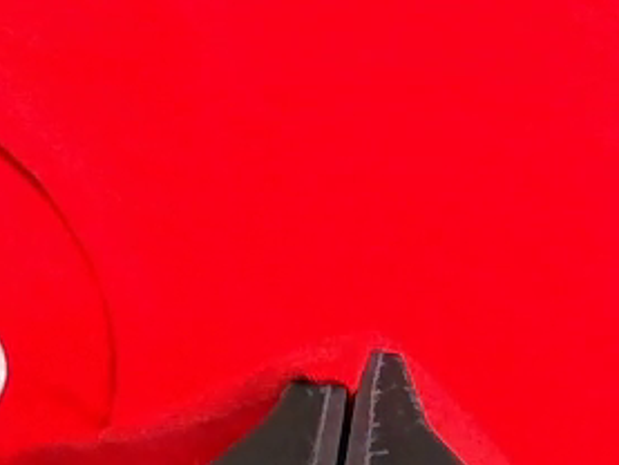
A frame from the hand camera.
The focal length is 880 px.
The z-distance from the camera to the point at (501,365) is 0.357 metres.
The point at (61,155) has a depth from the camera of 0.279 metres.
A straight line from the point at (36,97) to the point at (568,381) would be 0.242 metres long.
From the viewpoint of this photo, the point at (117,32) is 0.291 metres away.
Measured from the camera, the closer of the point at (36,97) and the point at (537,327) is the point at (36,97).
